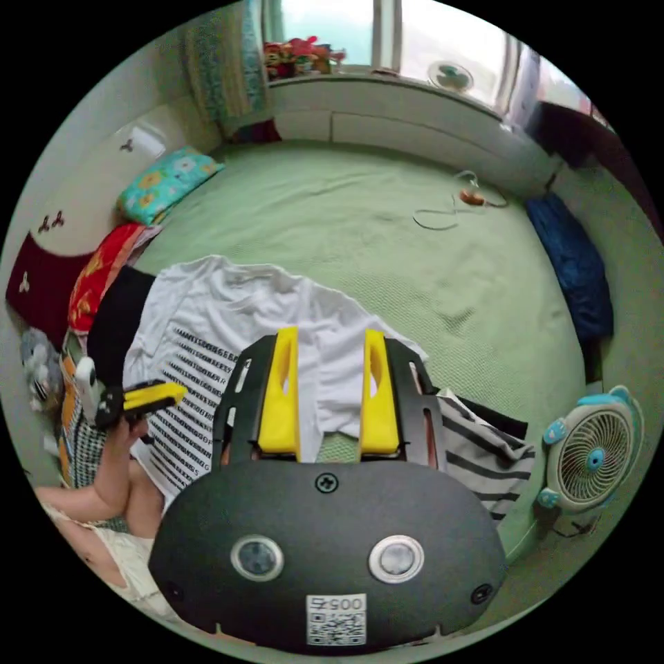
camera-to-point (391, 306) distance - 42.0 cm.
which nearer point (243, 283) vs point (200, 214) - Point (243, 283).
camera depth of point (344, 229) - 52.8 cm.
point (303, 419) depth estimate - 32.4 cm.
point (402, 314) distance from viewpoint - 41.0 cm.
